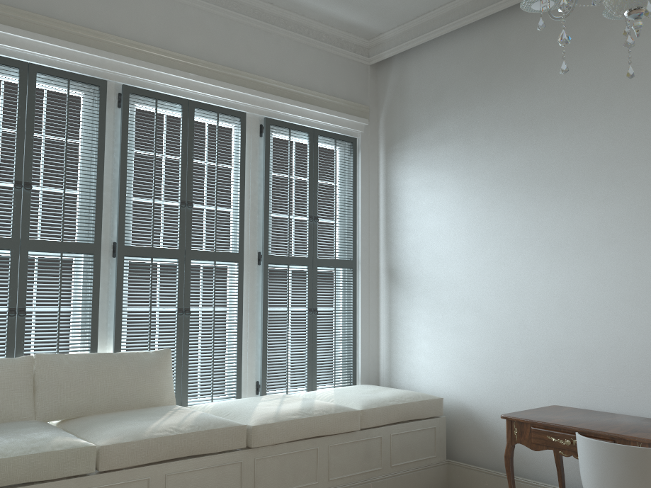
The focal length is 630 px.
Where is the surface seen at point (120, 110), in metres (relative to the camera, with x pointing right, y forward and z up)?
(-1.23, 3.78, 0.81)

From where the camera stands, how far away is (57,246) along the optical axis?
343 cm

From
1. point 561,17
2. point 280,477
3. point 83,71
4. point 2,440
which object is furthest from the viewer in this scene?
point 83,71

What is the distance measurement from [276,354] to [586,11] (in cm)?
291

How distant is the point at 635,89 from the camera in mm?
3515

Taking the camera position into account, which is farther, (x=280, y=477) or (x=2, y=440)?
(x=280, y=477)

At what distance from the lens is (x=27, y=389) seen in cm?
319

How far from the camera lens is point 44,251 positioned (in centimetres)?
339

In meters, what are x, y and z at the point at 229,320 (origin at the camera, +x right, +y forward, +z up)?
(-0.62, 4.09, -0.50)

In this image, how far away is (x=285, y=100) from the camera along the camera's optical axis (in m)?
4.50

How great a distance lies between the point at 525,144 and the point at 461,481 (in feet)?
7.36

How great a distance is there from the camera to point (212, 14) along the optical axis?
13.8ft

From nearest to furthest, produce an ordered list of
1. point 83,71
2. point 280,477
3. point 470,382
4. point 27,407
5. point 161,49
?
point 27,407, point 280,477, point 83,71, point 161,49, point 470,382

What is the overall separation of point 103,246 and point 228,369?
1.12 metres

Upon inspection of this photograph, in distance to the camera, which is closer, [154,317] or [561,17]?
[561,17]

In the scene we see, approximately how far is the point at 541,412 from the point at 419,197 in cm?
188

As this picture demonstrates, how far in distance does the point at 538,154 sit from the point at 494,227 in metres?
0.55

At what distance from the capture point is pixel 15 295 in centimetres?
328

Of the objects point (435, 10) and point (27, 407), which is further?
point (435, 10)

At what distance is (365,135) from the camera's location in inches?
198

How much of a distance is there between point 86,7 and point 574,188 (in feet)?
10.0

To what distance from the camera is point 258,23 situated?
4403 mm

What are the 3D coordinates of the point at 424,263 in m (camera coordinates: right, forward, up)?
(0.73, 4.62, -0.14)
